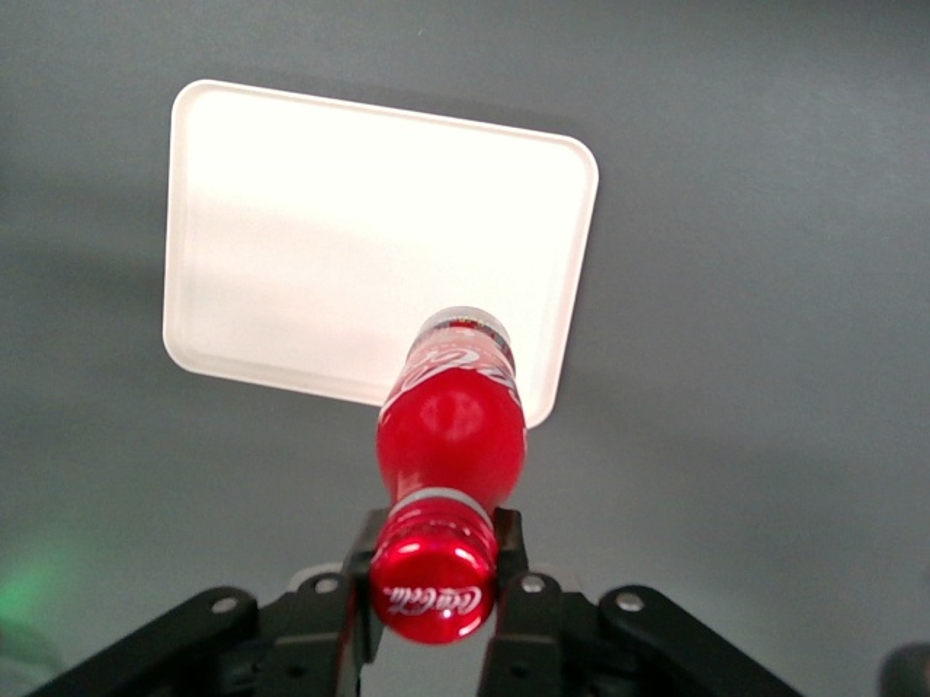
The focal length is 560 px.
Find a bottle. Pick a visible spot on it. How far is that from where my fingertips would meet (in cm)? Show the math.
Where the fingertips would meet: pixel (436, 541), depth ≈ 15.5 cm
Bottle: pixel (451, 420), depth ≈ 16.8 cm
Ahead = object depth − fingertip depth = 16.8 − 15.5 = 1.3 cm
Right of the fingertips ≈ 0.4 cm
Down from the fingertips ≈ -3.2 cm
Distance = √(ahead² + right² + down²) = √(1.3² + 0.4² + (-3.2)²) = 3.5 cm
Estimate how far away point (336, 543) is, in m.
0.584
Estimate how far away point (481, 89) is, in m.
0.482
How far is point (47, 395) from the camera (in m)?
0.567
